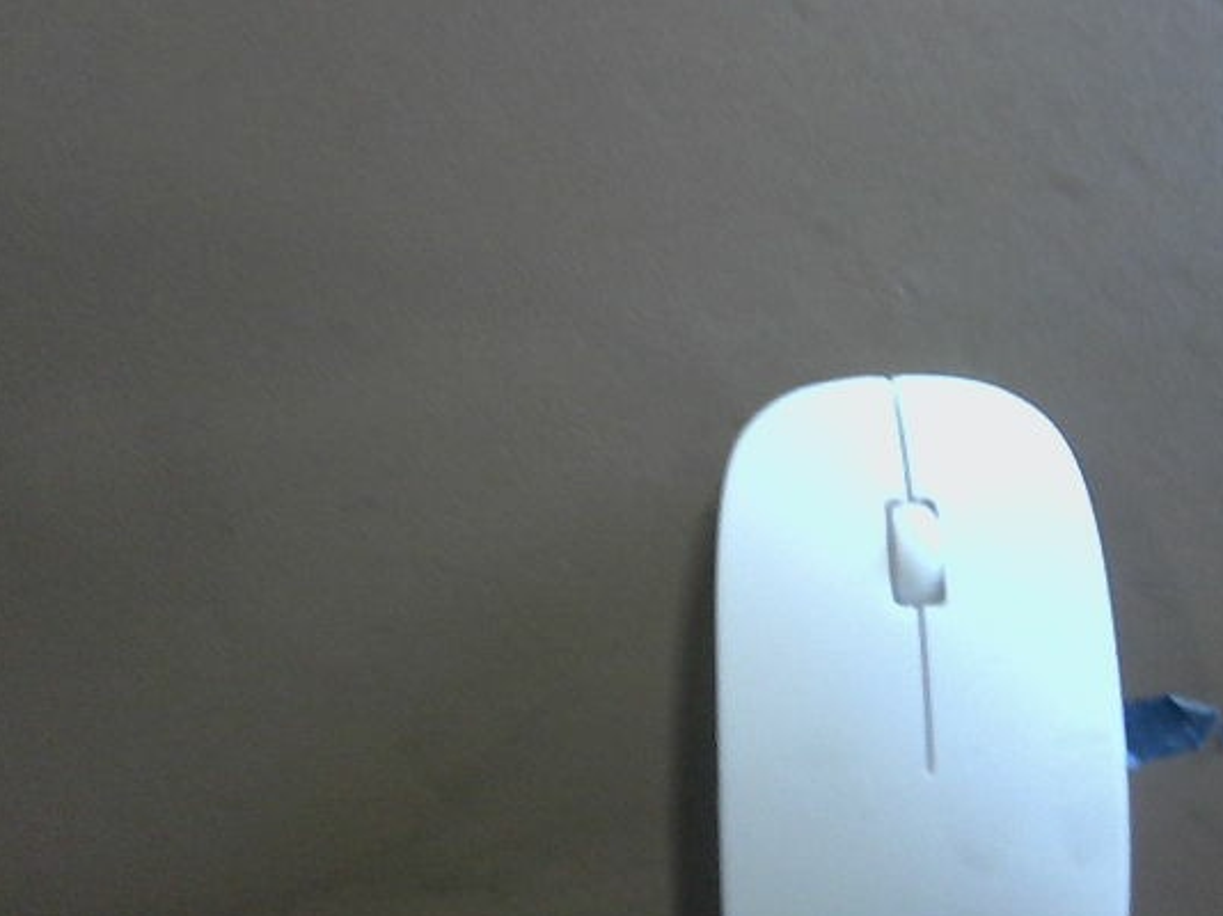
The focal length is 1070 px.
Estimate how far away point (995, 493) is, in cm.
15.2
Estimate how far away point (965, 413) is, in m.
0.156
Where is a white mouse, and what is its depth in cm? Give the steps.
Location: (926, 743)
Edge pixels: (717, 661), (1116, 661)
Size in the image = 1116 − 717 = 399 px
Physical size ≈ 5.5 cm
Distance from the camera = focal length × physical size / size in the image = 1070 × 5.5 / 399 = 14.7 cm
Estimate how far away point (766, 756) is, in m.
0.144
